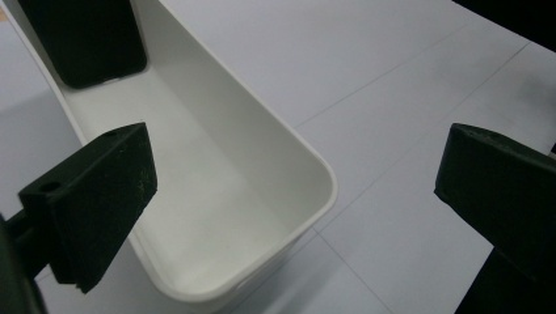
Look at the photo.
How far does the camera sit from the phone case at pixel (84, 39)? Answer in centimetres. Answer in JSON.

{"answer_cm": 25.0}

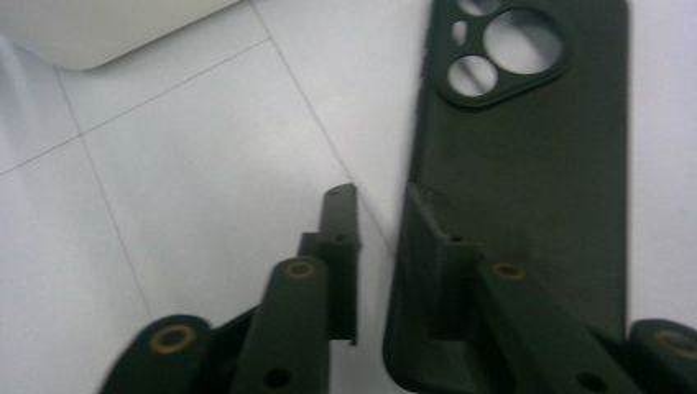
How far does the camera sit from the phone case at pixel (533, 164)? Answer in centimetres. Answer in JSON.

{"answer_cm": 13.3}

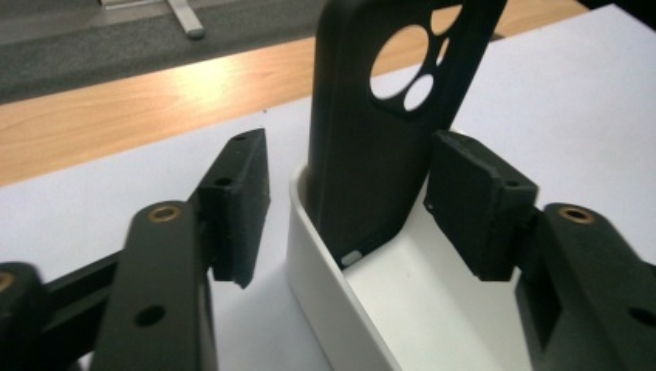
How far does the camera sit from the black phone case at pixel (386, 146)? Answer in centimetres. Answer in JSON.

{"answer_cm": 15.1}

